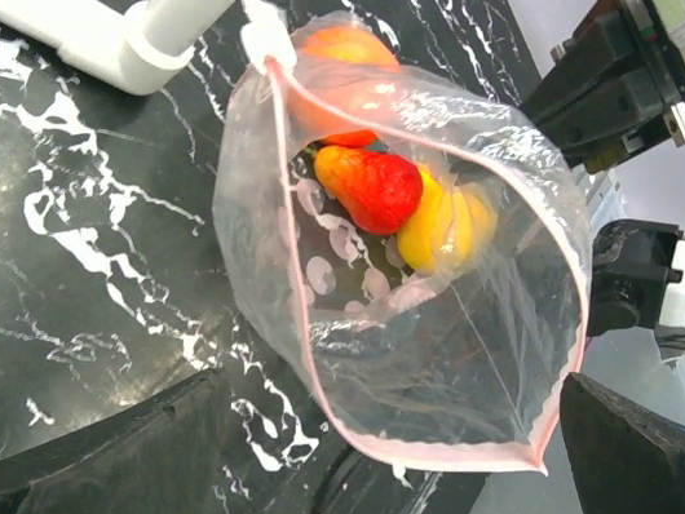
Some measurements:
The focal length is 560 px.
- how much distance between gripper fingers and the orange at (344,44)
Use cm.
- 28.3 centimeters.
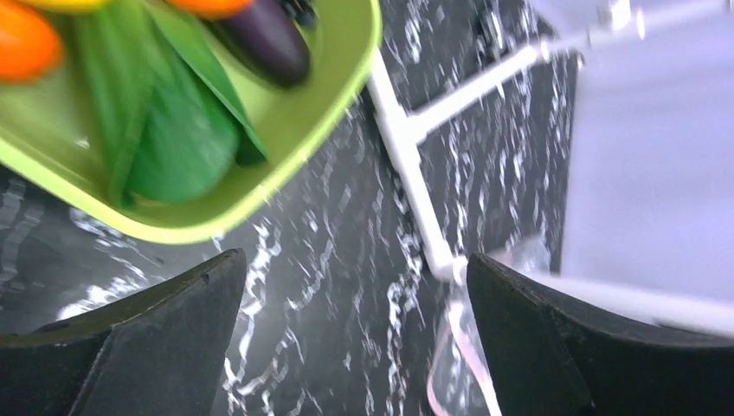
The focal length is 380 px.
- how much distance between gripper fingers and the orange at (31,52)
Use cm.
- 21.0 centimeters.
